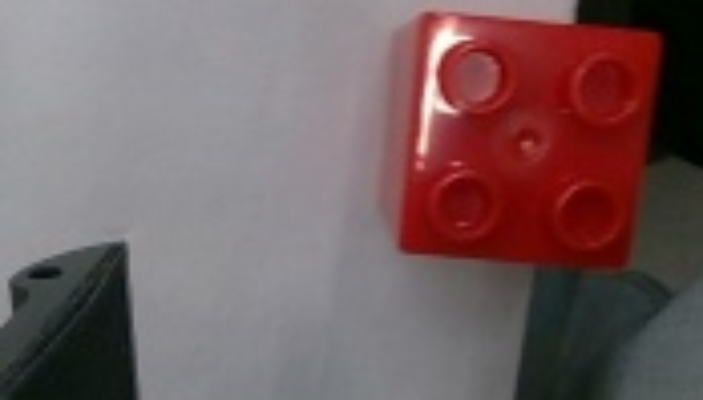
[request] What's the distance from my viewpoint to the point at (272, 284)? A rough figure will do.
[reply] 16 centimetres
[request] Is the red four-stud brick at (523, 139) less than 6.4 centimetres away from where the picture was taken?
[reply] No
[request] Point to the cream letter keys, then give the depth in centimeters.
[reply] I don't see the cream letter keys anywhere in the frame.
